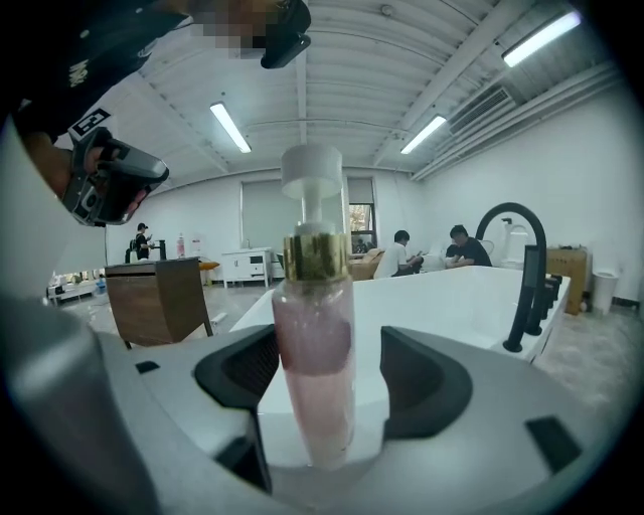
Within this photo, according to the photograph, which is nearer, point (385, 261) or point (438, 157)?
point (385, 261)

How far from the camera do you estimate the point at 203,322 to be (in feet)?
3.489

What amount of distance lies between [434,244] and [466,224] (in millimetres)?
919

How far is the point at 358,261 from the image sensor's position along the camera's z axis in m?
2.682

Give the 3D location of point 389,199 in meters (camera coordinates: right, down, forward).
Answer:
(1.690, -1.454, 3.678)

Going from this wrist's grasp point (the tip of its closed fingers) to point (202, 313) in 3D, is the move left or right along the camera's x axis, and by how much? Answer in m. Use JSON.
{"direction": "left", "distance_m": 1.057}

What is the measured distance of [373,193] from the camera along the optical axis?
3.711m

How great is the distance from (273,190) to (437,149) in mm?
3986

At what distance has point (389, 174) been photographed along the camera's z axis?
3.643 meters

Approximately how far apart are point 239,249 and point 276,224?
3.399 ft

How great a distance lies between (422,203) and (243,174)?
4.826 metres

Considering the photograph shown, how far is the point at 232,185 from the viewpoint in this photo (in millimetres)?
3325

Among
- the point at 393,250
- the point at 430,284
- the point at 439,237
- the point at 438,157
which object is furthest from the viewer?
the point at 439,237

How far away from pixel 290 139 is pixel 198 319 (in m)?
3.192

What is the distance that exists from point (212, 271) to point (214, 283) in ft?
1.093

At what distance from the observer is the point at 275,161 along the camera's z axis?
3165 millimetres

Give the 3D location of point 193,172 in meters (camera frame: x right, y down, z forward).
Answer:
(-3.367, -2.125, 2.896)

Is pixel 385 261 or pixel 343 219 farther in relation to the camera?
pixel 343 219

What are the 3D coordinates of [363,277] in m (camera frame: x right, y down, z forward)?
(0.633, 0.359, 2.441)

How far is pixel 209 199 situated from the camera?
3263 millimetres

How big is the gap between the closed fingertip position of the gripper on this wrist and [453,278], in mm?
1186

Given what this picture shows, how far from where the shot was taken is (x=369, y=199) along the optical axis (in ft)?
12.491

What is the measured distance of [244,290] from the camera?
2.891 m

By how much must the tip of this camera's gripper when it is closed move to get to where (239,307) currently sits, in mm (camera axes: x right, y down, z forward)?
(-1291, 741, 1976)

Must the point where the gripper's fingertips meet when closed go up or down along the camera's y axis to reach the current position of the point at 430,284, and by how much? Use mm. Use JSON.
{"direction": "down", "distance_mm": 131}

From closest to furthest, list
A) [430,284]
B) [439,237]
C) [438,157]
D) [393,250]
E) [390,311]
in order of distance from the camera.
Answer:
[390,311], [430,284], [393,250], [438,157], [439,237]

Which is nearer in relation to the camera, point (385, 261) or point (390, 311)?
point (390, 311)
